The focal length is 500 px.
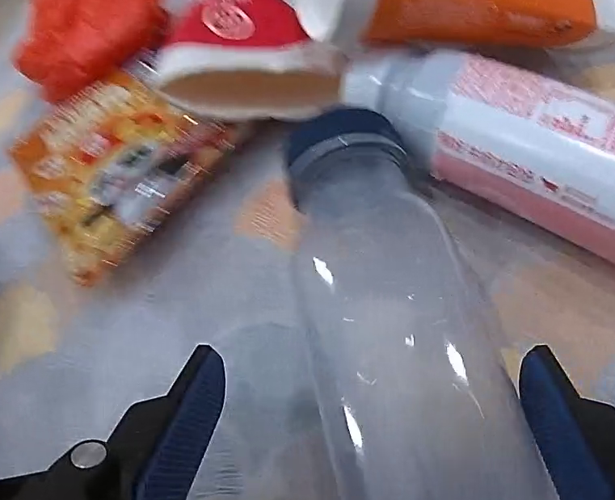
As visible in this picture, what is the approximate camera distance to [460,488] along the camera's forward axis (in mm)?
95

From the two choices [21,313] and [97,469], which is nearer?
[97,469]

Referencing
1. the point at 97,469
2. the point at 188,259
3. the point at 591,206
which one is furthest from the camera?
the point at 188,259

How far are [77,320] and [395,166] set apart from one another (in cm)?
14.5

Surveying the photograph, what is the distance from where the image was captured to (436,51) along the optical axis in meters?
0.158

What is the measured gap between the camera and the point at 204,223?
0.664ft

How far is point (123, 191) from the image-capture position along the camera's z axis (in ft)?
0.633

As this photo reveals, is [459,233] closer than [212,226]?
Yes

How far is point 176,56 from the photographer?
7.03 inches

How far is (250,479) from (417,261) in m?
0.089

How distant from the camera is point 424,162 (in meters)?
0.163

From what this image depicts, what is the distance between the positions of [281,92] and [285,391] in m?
0.113

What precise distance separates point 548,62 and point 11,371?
0.919 ft

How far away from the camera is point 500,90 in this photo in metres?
0.141

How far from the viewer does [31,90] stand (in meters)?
0.305

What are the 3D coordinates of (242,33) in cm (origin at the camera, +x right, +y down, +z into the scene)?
(-2.9, -8.9, 19.3)

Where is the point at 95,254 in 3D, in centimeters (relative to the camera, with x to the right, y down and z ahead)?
(-8.2, 0.2, 18.1)

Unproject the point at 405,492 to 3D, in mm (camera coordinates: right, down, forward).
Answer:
(20, 53, 98)

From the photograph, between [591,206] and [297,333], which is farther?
[297,333]

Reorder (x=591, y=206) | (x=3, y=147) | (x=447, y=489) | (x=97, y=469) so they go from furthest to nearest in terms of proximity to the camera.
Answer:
(x=3, y=147)
(x=591, y=206)
(x=447, y=489)
(x=97, y=469)

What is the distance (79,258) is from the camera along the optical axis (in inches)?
7.13

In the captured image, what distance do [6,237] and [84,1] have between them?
141 mm

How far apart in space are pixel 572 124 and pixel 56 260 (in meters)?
0.219
